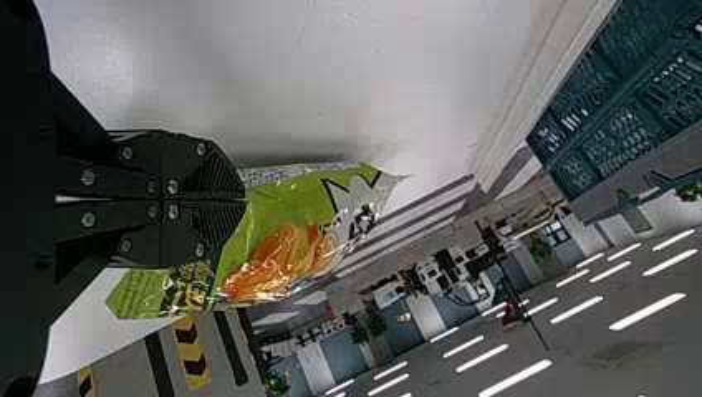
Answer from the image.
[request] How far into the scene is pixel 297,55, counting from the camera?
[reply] Pixel 297,55 sits about 20.9 centimeters away.
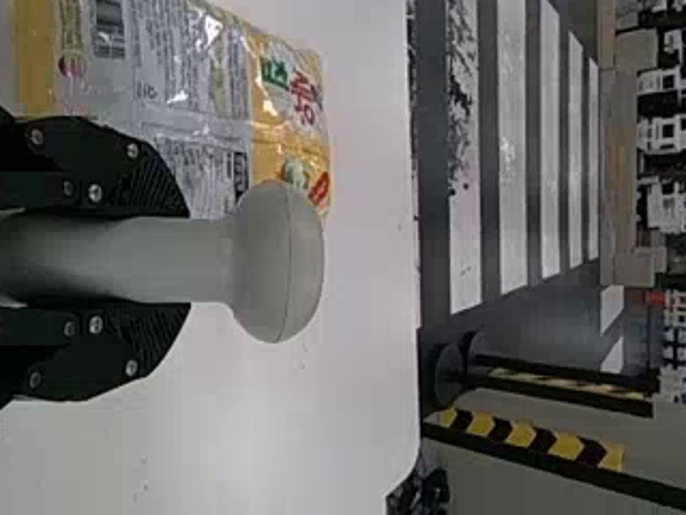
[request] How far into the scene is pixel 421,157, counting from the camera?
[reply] Pixel 421,157 sits about 215.7 centimeters away.
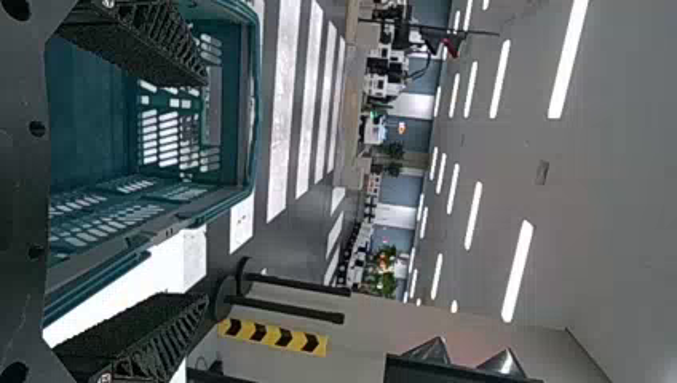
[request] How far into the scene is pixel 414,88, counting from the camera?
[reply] Pixel 414,88 sits about 1419.4 centimeters away.
